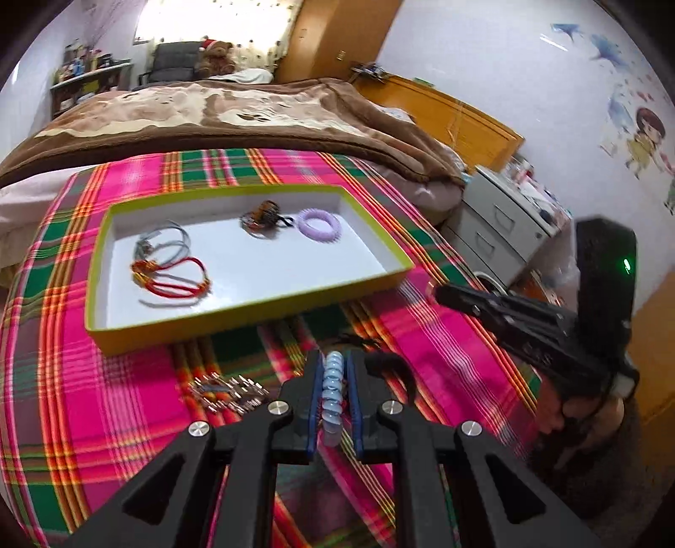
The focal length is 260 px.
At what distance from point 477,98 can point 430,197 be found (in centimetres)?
98.2

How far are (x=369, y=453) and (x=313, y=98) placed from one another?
70.61 inches

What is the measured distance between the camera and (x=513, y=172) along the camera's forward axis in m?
0.82

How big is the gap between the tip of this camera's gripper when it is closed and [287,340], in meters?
0.07

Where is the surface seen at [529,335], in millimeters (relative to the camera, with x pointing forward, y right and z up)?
(119, 115, -27)

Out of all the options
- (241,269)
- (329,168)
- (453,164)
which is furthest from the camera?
(453,164)

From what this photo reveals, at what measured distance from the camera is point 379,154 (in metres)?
0.66

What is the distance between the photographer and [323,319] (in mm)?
213

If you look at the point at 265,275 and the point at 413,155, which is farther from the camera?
the point at 413,155

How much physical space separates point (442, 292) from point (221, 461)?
184 millimetres

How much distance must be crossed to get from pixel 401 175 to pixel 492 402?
2.324 feet

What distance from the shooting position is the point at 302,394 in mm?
87

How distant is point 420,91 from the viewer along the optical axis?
1256 mm

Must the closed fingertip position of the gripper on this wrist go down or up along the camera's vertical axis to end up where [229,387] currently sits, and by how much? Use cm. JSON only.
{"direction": "down", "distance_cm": 2.8}

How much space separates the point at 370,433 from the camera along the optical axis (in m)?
0.07

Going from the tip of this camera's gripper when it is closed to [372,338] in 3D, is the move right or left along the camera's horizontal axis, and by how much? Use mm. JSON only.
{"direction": "right", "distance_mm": 33}

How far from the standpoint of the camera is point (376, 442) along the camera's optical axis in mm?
67

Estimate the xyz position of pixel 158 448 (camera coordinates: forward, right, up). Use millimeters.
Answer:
(107, -104, -94)

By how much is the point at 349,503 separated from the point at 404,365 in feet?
0.37

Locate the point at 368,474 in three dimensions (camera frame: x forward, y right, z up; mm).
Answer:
(137, 23, -120)

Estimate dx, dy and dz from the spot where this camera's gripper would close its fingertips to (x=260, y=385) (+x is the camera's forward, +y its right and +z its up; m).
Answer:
(0.030, -0.049, -0.029)

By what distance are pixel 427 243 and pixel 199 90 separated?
1.45 m

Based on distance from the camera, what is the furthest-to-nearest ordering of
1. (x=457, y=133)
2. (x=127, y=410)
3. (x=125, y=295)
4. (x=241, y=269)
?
(x=457, y=133) → (x=241, y=269) → (x=125, y=295) → (x=127, y=410)

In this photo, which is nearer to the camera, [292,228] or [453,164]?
[292,228]

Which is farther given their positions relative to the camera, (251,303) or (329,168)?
(329,168)

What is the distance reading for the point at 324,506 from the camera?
116mm

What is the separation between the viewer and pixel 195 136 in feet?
1.38
